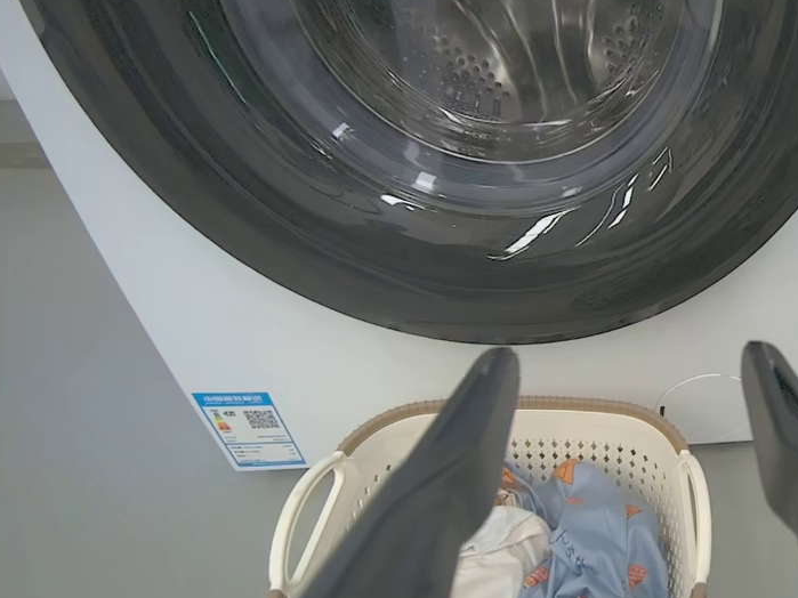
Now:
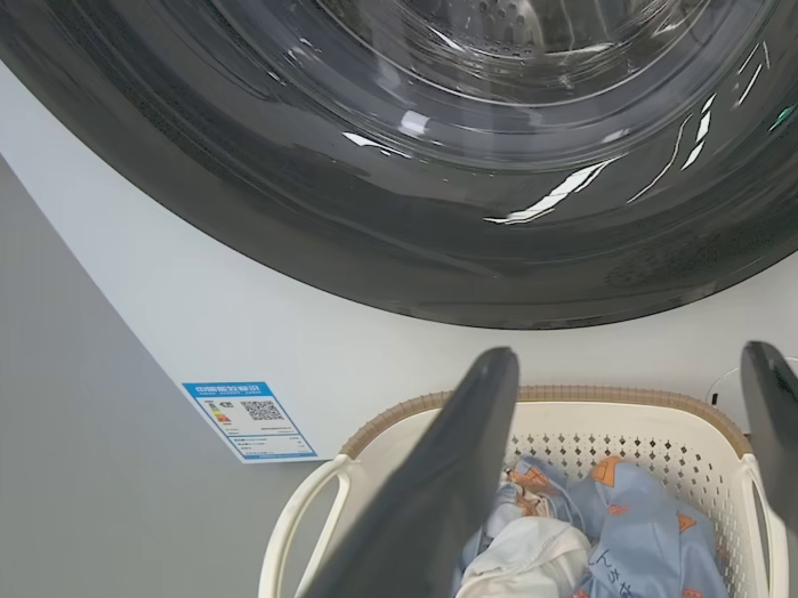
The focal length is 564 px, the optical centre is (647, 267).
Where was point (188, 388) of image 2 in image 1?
[197, 398]
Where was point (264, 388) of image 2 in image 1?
[265, 398]
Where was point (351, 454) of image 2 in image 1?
[346, 451]
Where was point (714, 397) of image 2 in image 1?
[661, 408]
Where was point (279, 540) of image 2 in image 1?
[285, 517]
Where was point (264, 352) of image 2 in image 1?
[270, 363]
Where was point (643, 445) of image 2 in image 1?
[598, 449]
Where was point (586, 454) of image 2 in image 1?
[549, 458]
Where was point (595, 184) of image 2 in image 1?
[559, 226]
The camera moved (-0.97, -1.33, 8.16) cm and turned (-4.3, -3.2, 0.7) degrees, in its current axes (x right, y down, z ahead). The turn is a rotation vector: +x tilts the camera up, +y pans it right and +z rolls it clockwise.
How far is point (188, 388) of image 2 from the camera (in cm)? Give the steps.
Match in image 1: (197, 398)
Lens distortion: too large to triangulate
Depth by eye ≈ 42.2 cm
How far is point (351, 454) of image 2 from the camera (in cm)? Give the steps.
Match in image 1: (346, 451)
Lens distortion: small
Without the rotation = (346, 451) rotated by (4.3, 3.2, -0.7) degrees = (393, 404)
Parallax in y = 404 - 454 = -50 px
Pixels from centre = 404 - 267 = 137 px
Depth = (focal length * move down - pixels from centre * move ahead) / parallax = (564 * (-1.33) - 137 * 8.16) / (-50) = (-750.12 - 1117.92) / (-50) = -1868.04 / (-50) = 37.4 cm
